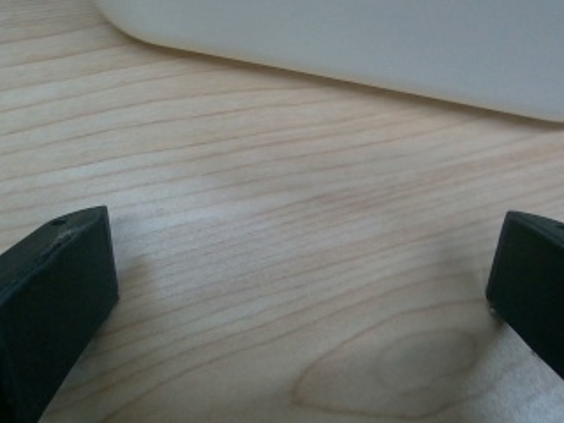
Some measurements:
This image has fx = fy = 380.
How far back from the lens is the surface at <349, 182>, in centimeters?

12.9 centimeters

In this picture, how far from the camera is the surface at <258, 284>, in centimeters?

11.2 centimeters

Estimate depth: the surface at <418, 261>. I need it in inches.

4.7 inches

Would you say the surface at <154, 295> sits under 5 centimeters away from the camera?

no

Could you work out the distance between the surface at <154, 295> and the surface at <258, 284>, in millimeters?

30 millimeters

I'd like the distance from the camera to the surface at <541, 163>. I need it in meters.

0.144 meters

